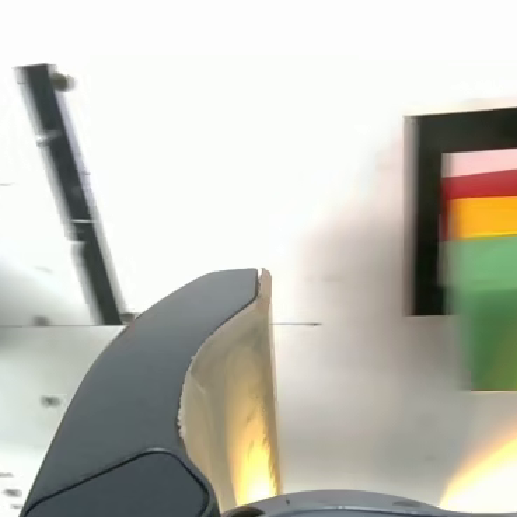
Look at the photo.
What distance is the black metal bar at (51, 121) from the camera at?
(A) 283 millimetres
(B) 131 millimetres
A
